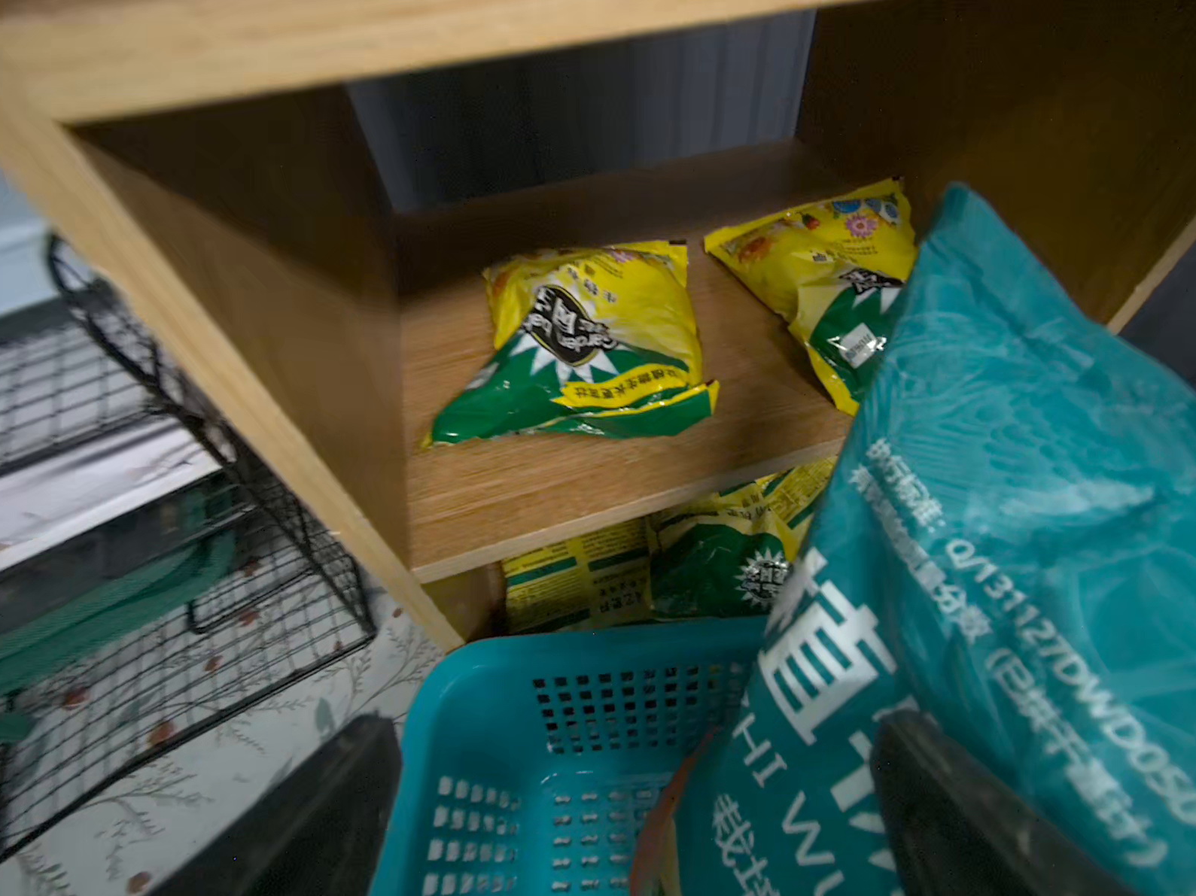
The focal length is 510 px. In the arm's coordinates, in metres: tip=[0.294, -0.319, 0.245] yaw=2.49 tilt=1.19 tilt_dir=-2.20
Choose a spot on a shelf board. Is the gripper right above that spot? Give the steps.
Shelf board: pixel (501, 496)
Where the gripper would land: (652, 857)
Offset right in the image ~ -0.055 m
Offset up in the image ~ 0.098 m
Image right, in the arm's axes = (cos(yaw), sin(yaw)) = (cos(2.49), sin(2.49)) = (-0.795, 0.606)
Image up, in the arm's axes = (-sin(yaw), cos(yaw)) = (-0.606, -0.795)
Move = offset right * image right + offset up * image up = -0.055 * (-0.795, 0.606) + 0.098 * (-0.606, -0.795) = (-0.016, -0.111) m
Goal = tip + move = (0.294, -0.319) + (-0.016, -0.111) = (0.278, -0.430) m
Length of the move = sqrt((-0.016)**2 + (-0.111)**2) = 0.112 m
Lined up (within 0.02 m)? 0.112 >= 0.02, so no
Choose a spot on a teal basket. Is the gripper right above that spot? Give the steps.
Teal basket: pixel (556, 725)
Where the gripper would land: (652, 857)
Offset right in the image ~ -0.049 m
Offset up in the image ~ 0.051 m
Image right, in the arm's axes = (cos(yaw), sin(yaw)) = (cos(2.49), sin(2.49)) = (-0.795, 0.606)
Image up, in the arm's axes = (-sin(yaw), cos(yaw)) = (-0.606, -0.795)
Move = offset right * image right + offset up * image up = -0.049 * (-0.795, 0.606) + 0.051 * (-0.606, -0.795) = (0.008, -0.070) m
Goal = tip + move = (0.294, -0.319) + (0.008, -0.070) = (0.302, -0.389) m
Length of the move = sqrt(0.008**2 + (-0.070)**2) = 0.070 m
Lined up (within 0.02 m)? 0.070 >= 0.02, so no
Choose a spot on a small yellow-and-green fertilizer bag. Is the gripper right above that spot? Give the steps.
Small yellow-and-green fertilizer bag: pixel (596, 365)
Where the gripper would land: (652, 857)
Offset right in the image ~ -0.013 m
Offset up in the image ~ 0.129 m
Image right, in the arm's axes = (cos(yaw), sin(yaw)) = (cos(2.49), sin(2.49)) = (-0.795, 0.606)
Image up, in the arm's axes = (-sin(yaw), cos(yaw)) = (-0.606, -0.795)
Move = offset right * image right + offset up * image up = -0.013 * (-0.795, 0.606) + 0.129 * (-0.606, -0.795) = (-0.068, -0.110) m
Goal = tip + move = (0.294, -0.319) + (-0.068, -0.110) = (0.226, -0.429) m
Length of the move = sqrt((-0.068)**2 + (-0.110)**2) = 0.129 m
Lined up (within 0.02 m)? 0.129 >= 0.02, so no
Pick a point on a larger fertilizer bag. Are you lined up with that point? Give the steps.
Larger fertilizer bag: pixel (1068, 578)
Where the gripper would land: (652, 857)
Offset right in the image ~ 0.070 m
Offset up in the image ~ 0.013 m
Image right, in the arm's axes = (cos(yaw), sin(yaw)) = (cos(2.49), sin(2.49)) = (-0.795, 0.606)
Image up, in the arm's axes = (-sin(yaw), cos(yaw)) = (-0.606, -0.795)
Move = offset right * image right + offset up * image up = 0.070 * (-0.795, 0.606) + 0.013 * (-0.606, -0.795) = (-0.064, 0.032) m
Goal = tip + move = (0.294, -0.319) + (-0.064, 0.032) = (0.230, -0.287) m
Length of the move = sqrt((-0.064)**2 + 0.032**2) = 0.072 m
Lined up (within 0.02 m)? 0.072 >= 0.02, so no
